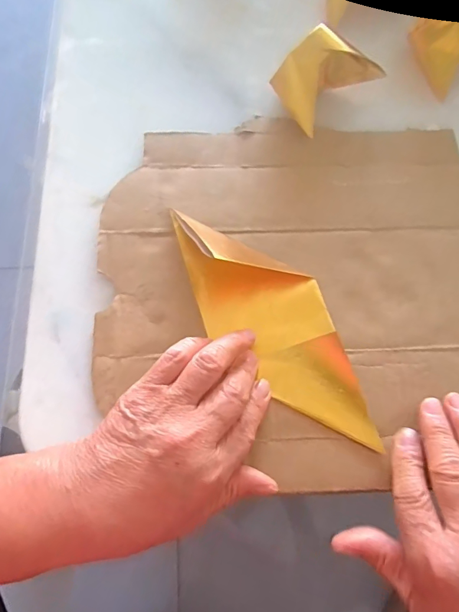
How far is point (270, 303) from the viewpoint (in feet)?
1.05

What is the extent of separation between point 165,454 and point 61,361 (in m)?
0.12

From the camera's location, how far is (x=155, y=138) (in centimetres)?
35.8

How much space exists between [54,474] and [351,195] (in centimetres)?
28.3

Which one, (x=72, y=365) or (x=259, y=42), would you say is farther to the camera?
(x=259, y=42)

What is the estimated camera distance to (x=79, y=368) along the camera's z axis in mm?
307

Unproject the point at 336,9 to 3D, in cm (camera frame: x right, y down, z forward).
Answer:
(9.8, -27.1, 39.9)

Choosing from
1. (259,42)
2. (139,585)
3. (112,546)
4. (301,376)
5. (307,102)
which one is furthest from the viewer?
(139,585)

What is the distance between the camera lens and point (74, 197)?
1.135 feet

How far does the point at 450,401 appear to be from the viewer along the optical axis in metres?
0.29

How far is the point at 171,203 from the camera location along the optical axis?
0.34m

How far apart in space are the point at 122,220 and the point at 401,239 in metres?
0.21

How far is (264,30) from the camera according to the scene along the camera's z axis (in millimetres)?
399

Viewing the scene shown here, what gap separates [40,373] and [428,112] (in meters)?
0.38

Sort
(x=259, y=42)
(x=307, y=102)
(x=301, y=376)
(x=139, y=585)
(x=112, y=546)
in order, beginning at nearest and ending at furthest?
1. (x=112, y=546)
2. (x=301, y=376)
3. (x=307, y=102)
4. (x=259, y=42)
5. (x=139, y=585)

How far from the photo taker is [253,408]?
27.5 cm

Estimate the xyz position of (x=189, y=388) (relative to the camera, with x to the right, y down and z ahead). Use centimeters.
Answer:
(-2.3, 4.7, 24.8)

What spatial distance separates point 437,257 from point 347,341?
0.10 metres

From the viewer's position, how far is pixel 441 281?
316 millimetres

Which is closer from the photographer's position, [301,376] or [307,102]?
[301,376]

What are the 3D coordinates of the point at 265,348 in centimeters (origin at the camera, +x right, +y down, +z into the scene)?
(2.6, 3.0, 31.0)

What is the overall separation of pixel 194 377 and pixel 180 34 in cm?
32.4

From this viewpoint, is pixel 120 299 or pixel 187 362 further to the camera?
pixel 120 299
